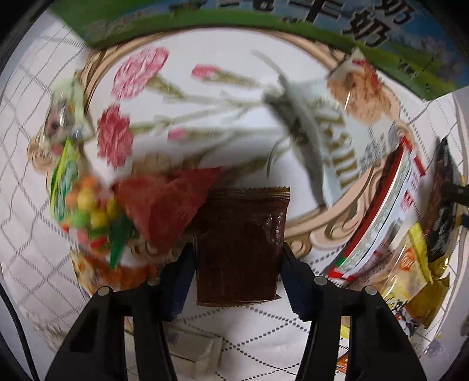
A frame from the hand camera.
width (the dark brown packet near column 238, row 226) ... 5.0 cm
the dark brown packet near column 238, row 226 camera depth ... 9.9 cm
